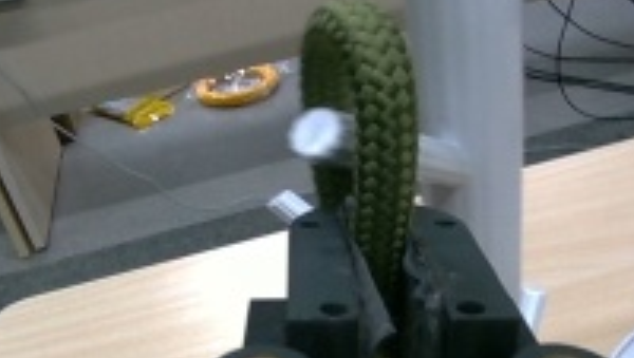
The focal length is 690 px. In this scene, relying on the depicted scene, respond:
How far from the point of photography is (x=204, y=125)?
2.14m

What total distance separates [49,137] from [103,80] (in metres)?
0.53

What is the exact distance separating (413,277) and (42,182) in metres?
1.84

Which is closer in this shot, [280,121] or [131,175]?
[131,175]

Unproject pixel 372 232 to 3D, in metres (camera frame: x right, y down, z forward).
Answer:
(0.008, 0.007, 0.094)

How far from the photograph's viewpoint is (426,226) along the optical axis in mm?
103

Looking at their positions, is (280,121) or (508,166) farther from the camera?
(280,121)

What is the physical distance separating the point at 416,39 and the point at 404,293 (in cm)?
4.8

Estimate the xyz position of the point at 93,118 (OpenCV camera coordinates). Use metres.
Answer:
(-0.743, -0.198, 2.298)

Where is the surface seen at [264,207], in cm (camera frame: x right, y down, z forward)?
(-12.8, 7.2, 168.6)

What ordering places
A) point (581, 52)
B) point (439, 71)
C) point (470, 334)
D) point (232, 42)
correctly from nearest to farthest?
1. point (470, 334)
2. point (439, 71)
3. point (232, 42)
4. point (581, 52)

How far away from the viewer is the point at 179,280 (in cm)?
42.5

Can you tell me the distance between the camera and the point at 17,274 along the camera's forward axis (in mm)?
1581

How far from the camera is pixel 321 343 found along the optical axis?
0.253 feet

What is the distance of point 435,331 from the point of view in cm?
7.9

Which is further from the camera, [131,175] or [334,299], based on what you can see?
[131,175]

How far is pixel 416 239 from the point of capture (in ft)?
0.32

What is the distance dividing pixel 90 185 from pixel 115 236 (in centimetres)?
30.0

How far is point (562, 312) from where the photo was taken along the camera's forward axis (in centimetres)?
35.1

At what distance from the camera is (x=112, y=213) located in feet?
5.75

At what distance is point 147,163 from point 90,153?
0.22 m

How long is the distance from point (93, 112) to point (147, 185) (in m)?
0.59

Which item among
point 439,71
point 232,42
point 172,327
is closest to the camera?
point 439,71
